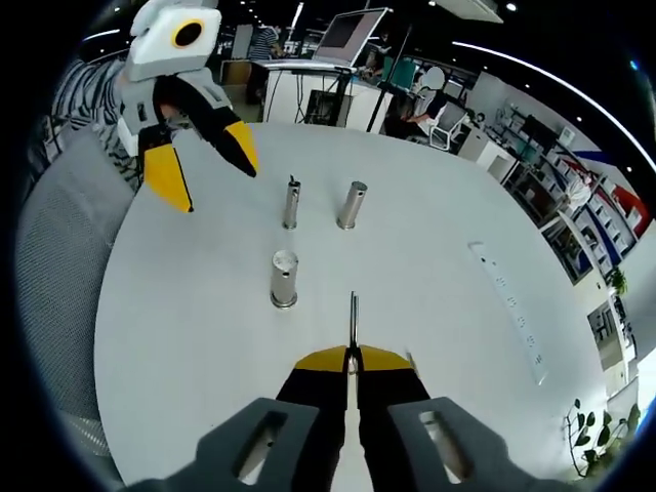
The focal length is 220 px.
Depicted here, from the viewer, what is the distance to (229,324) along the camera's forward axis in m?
0.17

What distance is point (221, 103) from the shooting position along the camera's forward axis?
133 millimetres

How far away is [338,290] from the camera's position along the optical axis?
0.738 feet

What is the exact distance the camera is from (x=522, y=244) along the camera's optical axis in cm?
44.6

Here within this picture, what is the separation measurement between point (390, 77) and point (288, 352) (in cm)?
194.5

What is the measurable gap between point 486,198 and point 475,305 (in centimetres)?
44.9

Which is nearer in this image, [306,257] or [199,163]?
[306,257]

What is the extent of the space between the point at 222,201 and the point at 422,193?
368 millimetres

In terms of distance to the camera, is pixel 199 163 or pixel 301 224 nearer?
pixel 301 224

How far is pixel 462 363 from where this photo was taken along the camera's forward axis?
20.1cm

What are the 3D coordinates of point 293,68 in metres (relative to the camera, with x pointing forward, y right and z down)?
(0.392, -0.119, -0.461)

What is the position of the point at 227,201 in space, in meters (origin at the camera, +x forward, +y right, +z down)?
(0.263, -0.156, -0.068)

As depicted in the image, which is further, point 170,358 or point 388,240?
point 388,240

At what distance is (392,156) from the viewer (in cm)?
49.9

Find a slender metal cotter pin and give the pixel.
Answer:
[353, 313]

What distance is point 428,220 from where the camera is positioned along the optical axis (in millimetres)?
355

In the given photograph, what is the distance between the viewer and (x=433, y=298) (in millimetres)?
251

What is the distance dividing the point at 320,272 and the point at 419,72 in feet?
8.38
